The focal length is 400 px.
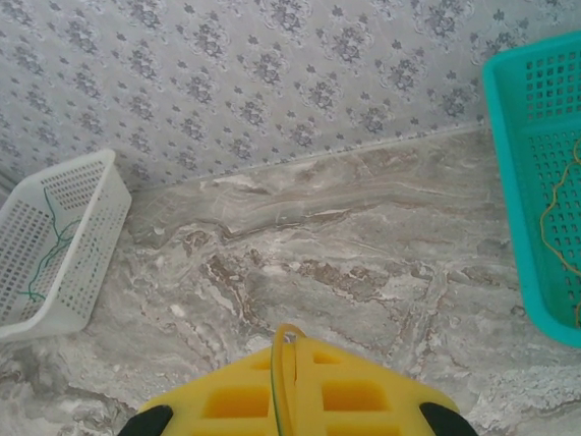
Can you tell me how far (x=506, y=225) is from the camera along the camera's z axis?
1.484ft

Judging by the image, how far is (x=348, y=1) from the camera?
0.457 metres

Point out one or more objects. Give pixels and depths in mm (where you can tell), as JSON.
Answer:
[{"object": "thin green cable", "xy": [279, 393]}, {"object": "teal basket", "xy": [503, 170], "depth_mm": 373}]

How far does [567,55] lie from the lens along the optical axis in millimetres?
443

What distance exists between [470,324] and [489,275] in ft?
0.196

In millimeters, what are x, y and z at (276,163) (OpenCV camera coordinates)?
(-25, -95, 690)

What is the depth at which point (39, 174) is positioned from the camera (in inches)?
31.03

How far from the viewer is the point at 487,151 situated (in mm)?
521

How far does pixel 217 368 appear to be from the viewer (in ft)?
1.632

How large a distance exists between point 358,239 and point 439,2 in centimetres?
29.6

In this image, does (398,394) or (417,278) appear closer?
(398,394)

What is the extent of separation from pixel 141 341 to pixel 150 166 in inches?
13.37

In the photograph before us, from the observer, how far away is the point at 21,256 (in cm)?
75.8

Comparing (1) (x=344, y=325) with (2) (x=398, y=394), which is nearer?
(2) (x=398, y=394)

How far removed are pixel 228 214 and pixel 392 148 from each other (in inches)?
11.00

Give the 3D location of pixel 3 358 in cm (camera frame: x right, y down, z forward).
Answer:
(-48.6, 23.7, 67.1)

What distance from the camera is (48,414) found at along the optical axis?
56.3 cm

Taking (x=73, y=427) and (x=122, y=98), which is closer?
(x=73, y=427)
